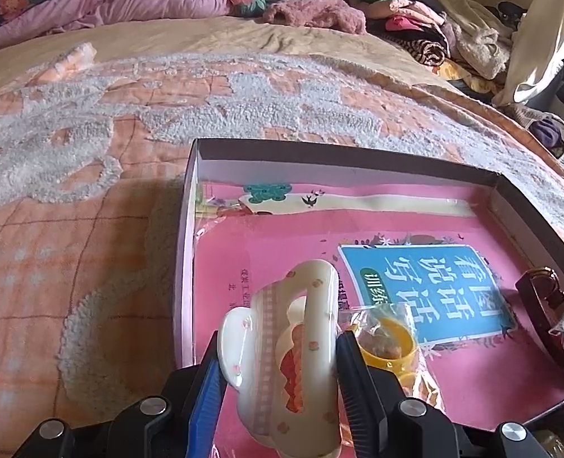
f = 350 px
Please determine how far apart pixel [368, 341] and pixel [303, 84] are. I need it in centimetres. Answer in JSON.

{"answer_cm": 45.9}

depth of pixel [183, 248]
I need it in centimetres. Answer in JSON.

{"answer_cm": 16.8}

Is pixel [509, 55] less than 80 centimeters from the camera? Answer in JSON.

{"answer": false}

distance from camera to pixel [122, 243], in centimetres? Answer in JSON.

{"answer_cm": 20.5}

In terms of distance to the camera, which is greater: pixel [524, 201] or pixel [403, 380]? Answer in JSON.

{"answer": "pixel [524, 201]"}

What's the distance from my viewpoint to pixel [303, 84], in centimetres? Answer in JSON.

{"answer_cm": 52.0}

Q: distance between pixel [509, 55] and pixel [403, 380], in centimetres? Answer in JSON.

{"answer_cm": 182.8}

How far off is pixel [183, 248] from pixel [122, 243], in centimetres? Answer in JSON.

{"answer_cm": 6.5}

